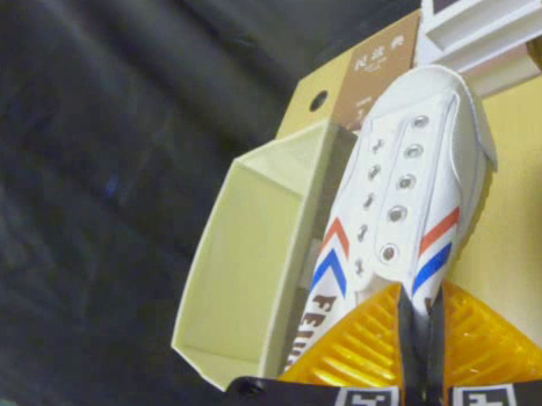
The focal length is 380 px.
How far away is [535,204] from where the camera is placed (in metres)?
0.277

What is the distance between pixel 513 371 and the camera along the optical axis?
0.259ft

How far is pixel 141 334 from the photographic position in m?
0.882

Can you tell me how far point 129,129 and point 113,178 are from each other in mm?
144

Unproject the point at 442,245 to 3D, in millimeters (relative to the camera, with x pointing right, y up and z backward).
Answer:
(61, -19, -129)

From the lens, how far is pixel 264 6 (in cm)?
88.4

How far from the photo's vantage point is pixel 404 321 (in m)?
0.116

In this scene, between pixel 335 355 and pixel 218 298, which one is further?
pixel 218 298

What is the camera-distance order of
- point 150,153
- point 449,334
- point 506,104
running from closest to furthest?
point 449,334 → point 506,104 → point 150,153

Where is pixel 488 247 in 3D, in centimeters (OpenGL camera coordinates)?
(19.3, -5.4, -30.8)

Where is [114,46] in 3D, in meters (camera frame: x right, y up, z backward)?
(-0.464, 0.426, -0.892)

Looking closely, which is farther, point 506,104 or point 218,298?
point 218,298

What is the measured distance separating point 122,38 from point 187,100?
0.913ft

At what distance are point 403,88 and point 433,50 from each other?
0.847ft

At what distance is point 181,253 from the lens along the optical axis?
3.171 ft

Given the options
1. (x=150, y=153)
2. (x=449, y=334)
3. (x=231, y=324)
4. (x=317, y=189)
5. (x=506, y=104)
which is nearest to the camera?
(x=449, y=334)

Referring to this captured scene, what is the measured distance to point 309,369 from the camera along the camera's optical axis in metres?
0.102

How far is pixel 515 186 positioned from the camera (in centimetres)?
30.1

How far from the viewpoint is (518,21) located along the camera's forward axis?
282 millimetres

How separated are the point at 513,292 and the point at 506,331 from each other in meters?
0.220

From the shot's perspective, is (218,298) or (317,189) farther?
(218,298)

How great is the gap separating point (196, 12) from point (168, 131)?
1.298ft

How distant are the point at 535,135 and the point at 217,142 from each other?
848 millimetres
